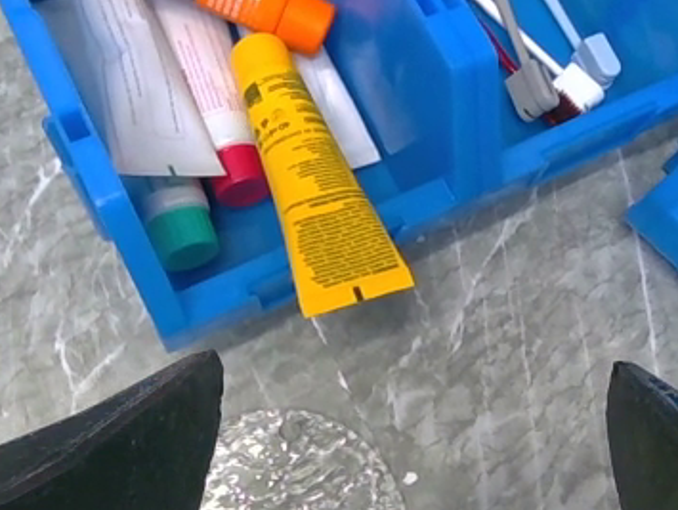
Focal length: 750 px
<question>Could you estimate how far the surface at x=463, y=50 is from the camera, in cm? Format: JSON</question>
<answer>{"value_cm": 29.6}</answer>
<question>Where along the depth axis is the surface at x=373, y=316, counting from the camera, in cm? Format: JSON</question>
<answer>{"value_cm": 37.5}</answer>
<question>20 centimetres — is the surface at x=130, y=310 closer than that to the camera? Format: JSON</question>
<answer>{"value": false}</answer>
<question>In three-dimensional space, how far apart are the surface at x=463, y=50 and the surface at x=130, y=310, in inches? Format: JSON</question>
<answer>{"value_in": 7.6}</answer>
